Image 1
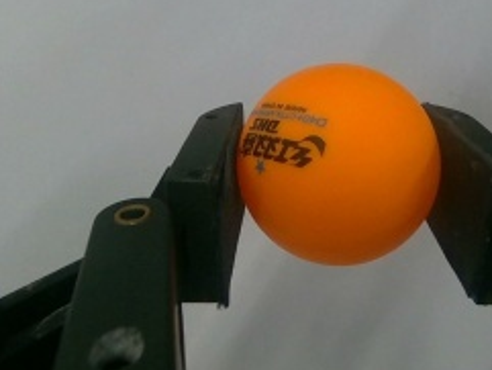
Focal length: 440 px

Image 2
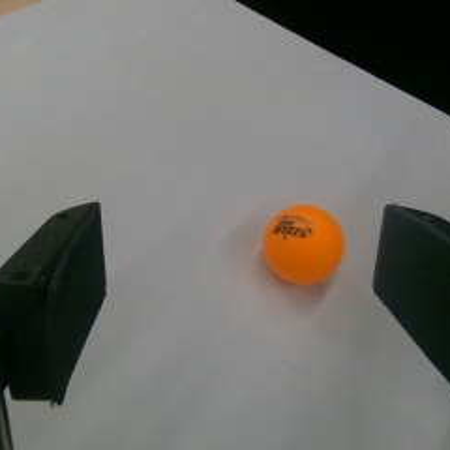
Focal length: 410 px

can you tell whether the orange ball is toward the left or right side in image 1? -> right
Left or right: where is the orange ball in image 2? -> right
